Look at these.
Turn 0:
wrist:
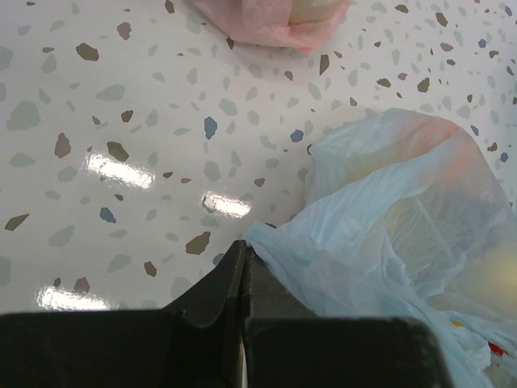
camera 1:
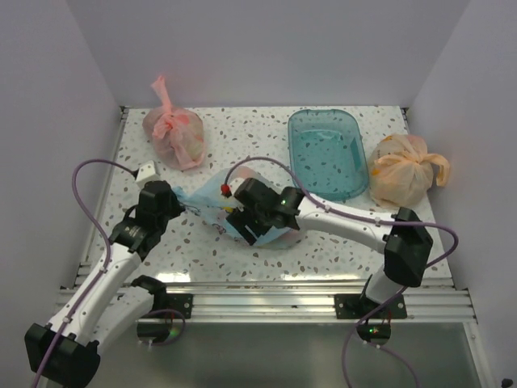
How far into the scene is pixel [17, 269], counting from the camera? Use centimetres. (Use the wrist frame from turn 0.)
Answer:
24.0
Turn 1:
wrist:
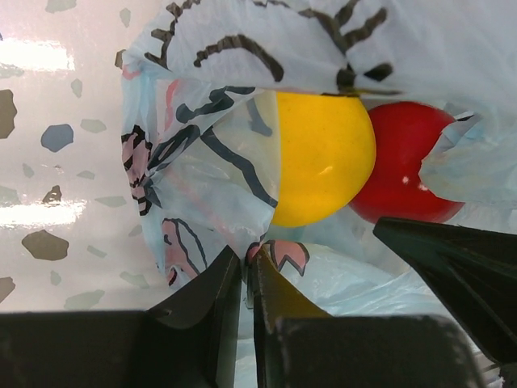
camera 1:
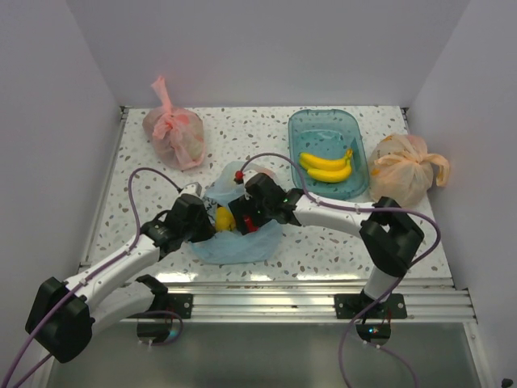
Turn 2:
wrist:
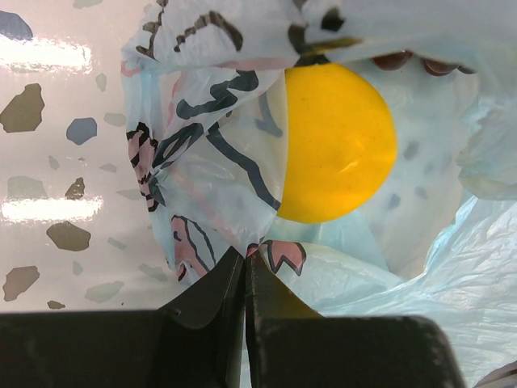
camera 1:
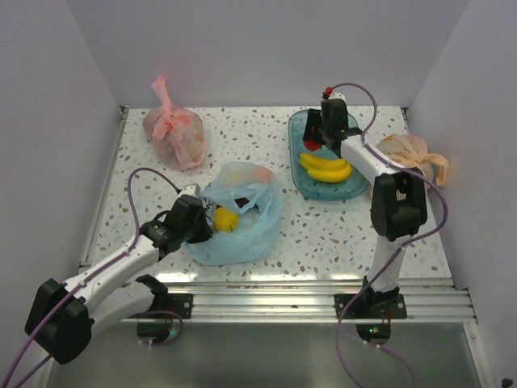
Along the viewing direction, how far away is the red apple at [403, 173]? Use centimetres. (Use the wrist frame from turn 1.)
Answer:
16.6
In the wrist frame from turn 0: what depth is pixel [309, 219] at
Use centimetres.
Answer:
17.4
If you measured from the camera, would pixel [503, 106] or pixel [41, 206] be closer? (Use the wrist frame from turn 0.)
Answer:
pixel [41, 206]
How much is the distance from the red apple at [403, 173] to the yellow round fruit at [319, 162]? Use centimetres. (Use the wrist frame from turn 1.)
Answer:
5.2
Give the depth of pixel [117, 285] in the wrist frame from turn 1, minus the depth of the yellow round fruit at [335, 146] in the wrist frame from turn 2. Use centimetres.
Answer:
2.9
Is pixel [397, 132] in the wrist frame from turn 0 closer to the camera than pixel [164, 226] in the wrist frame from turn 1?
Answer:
No
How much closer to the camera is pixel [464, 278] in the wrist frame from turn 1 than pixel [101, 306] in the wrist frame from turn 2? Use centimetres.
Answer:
5.0
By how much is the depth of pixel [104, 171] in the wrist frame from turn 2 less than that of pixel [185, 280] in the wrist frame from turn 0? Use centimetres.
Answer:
10.7
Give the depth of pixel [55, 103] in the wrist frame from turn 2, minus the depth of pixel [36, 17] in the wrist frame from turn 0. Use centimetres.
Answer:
-11.2
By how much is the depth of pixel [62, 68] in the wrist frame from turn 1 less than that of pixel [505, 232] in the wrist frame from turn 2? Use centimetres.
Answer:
13.1
